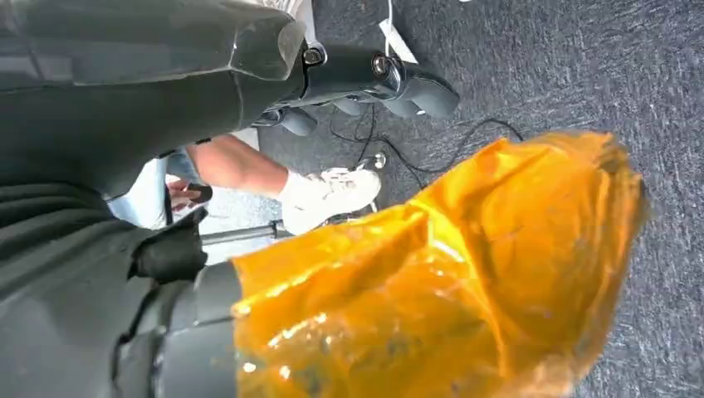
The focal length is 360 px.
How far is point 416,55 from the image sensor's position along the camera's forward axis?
752 millimetres

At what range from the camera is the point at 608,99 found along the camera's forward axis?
1.608 feet

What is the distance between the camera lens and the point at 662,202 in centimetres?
45.7

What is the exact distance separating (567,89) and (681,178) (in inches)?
7.47

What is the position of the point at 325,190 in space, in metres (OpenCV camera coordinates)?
(-0.062, -0.020, 0.682)

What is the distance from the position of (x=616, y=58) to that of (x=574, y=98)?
6.9cm

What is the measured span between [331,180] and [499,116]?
0.329 m

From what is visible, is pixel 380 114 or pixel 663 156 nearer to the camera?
pixel 663 156

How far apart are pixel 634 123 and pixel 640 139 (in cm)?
2.3

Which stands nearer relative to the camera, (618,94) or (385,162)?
(618,94)

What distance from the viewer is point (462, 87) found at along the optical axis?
672 millimetres

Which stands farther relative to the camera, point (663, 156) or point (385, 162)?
point (385, 162)

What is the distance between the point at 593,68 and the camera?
0.498 metres

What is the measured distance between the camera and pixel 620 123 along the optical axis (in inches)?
18.97

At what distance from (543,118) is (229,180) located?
50.8 centimetres

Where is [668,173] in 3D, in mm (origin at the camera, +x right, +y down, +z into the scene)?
(396, -35, 448)

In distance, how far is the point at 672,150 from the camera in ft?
1.450

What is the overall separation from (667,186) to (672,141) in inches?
2.24

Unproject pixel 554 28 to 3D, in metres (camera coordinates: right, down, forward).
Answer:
(0.298, -0.262, 0.534)

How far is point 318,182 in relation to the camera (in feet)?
2.232

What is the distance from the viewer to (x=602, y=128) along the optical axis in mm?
500
